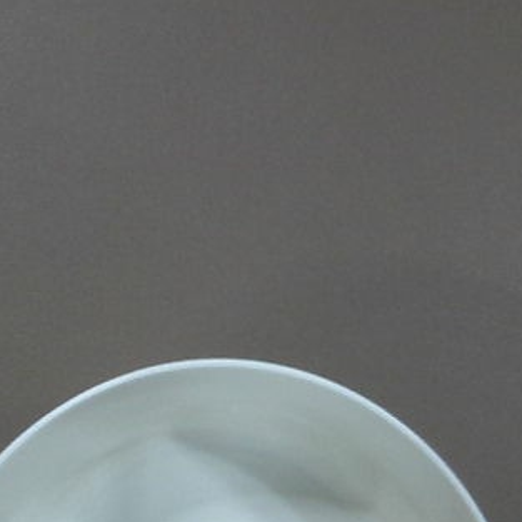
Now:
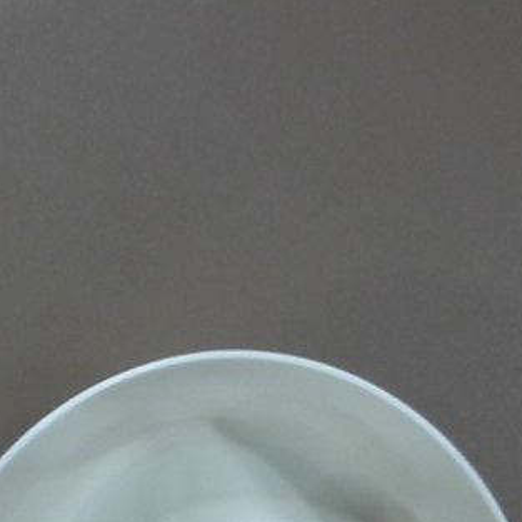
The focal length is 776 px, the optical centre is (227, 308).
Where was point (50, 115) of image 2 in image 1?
out of view
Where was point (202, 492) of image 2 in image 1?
[176, 508]
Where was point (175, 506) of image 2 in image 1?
out of view
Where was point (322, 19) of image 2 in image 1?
[221, 30]
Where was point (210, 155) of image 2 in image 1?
[134, 180]
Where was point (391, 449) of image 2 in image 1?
[345, 435]
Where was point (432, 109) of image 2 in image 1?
[341, 99]
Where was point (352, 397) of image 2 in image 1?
[296, 391]
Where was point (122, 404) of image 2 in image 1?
[73, 435]
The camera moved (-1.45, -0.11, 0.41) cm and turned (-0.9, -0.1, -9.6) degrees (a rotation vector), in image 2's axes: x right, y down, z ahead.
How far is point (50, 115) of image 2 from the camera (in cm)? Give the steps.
Same point in image 1: out of view, so can't triangulate
Estimated depth: about 20.8 cm
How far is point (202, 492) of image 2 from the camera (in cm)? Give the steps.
Same point in image 1: (176, 508)
Lens distortion: small
Corrected for the turn = (176, 508) rotated by (0.9, 0.1, 9.6) degrees = (146, 484)
Disparity in x = 146 - 202 = -56 px
Pixels from centre = 146 - 227 = -81 px
Depth = (focal length * move right - pixels from centre * move ahead) / disparity = (776 * (-1.45) - (-81) * 0.41) / (-56) = (-1125.2 - (-33.21)) / (-56) = -1091.99 / (-56) = 19.5 cm
